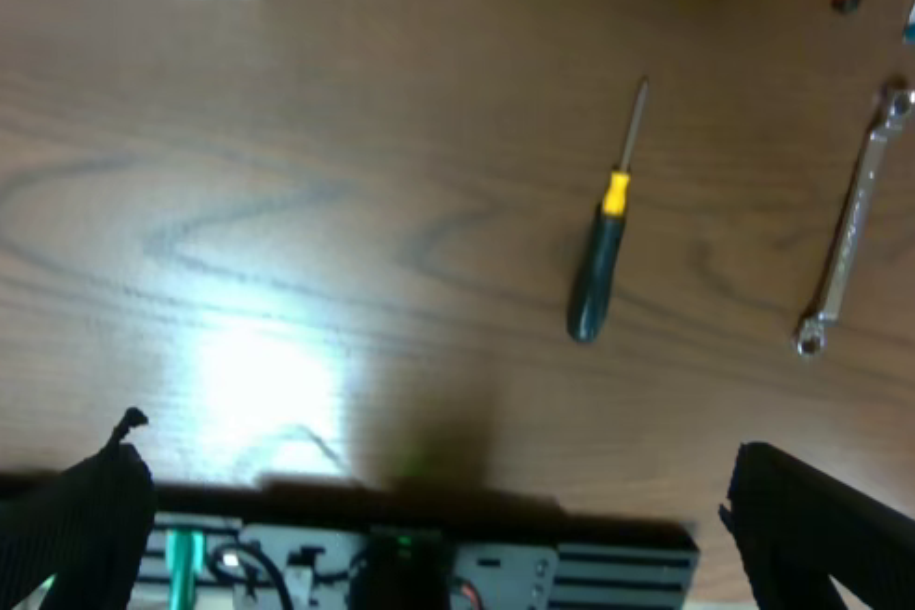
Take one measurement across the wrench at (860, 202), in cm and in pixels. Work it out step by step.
Actual span ≈ 16.7 cm
Opposite edges: (805, 355), (903, 86)
Apparent span = √((903 − 805)² + (355 − 86)²) = 286 px
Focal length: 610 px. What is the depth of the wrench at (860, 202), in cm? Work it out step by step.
Depth = focal length × actual span / apparent span = 610 × 16.7 / 286 = 35.6 cm
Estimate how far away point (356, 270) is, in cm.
34.8
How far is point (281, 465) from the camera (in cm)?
38.0
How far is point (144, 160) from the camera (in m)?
0.32
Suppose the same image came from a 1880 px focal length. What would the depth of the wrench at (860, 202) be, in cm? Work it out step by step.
Depth = focal length × actual span / apparent span = 1880 × 16.7 / 286 = 109.8 cm
